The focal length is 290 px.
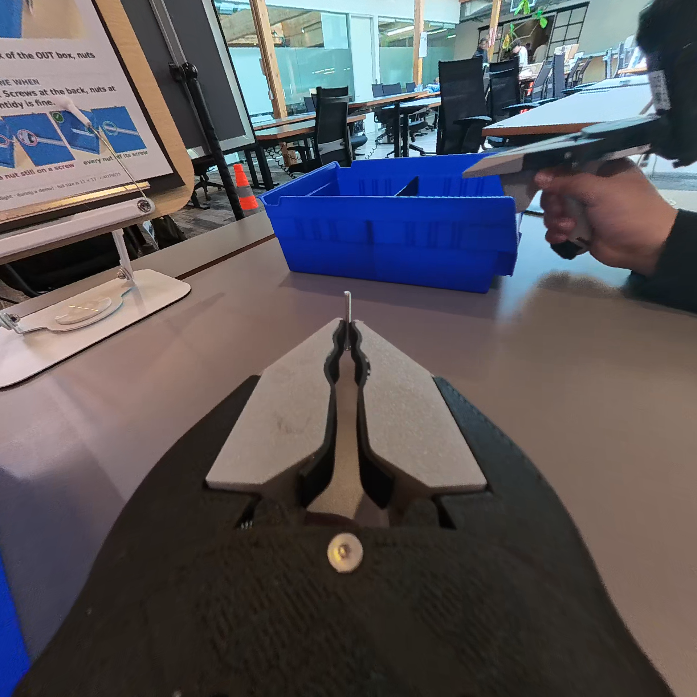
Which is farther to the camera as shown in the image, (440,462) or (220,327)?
(220,327)

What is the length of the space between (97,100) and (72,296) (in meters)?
0.296

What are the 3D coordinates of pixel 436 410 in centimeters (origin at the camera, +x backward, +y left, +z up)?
(-8.3, -2.5, -1.8)

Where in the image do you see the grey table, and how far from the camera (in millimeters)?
(490, 377), 234 millimeters

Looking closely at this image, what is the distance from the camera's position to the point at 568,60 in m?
4.865

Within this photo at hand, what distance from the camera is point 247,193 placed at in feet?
5.723

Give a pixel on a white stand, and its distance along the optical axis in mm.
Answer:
[86,302], 389 mm

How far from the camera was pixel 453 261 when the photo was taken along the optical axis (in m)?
0.312

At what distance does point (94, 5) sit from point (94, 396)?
1.129ft

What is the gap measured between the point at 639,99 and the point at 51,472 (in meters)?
2.698

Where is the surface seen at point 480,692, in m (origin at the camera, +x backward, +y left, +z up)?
(-0.037, -0.017, -0.043)

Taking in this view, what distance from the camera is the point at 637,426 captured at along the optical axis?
18.9 centimetres

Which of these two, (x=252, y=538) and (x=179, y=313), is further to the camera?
(x=179, y=313)

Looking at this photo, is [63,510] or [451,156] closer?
[63,510]

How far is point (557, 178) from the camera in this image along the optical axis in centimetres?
28.6

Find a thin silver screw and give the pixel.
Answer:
(347, 308)

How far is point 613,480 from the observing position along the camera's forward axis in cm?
16.6

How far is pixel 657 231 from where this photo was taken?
263 mm

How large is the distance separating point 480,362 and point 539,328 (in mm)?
76

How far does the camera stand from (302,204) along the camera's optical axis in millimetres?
335
